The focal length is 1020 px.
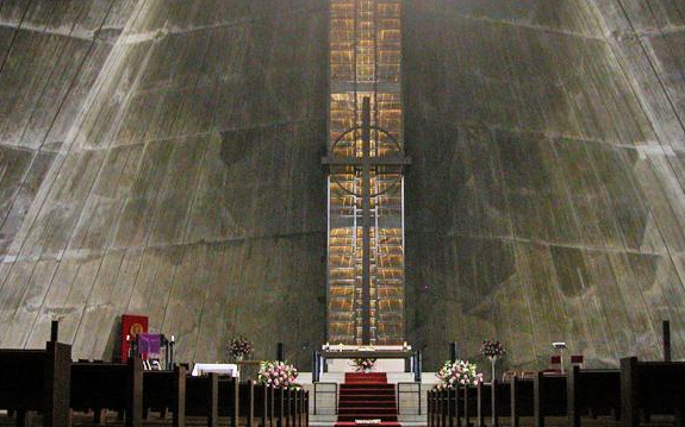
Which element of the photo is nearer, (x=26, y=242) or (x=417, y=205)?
(x=26, y=242)

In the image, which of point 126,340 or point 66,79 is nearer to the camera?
point 66,79

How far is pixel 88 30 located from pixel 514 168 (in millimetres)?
8009

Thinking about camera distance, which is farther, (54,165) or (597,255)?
(597,255)

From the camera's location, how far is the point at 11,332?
50.5 ft

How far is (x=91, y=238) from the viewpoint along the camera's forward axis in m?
16.6

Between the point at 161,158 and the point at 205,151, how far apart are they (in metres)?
0.87

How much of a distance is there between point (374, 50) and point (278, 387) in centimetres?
1066

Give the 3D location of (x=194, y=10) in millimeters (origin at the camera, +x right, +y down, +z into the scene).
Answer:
(-2347, -3238, 16320)

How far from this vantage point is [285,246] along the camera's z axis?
1846 cm

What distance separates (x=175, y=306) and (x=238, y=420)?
11821mm

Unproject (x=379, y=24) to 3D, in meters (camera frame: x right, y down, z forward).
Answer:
(0.68, -3.47, 18.72)

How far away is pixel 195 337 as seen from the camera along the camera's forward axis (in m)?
17.8

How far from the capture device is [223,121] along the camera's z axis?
17795mm

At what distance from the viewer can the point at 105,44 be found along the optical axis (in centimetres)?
1340

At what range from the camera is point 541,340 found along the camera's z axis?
57.5ft

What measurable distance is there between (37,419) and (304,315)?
11.7 metres

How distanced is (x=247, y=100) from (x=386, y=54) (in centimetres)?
277

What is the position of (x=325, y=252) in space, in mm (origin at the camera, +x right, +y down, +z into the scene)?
(-301, 711, 18506)

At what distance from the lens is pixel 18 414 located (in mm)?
5152

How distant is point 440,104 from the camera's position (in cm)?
1843
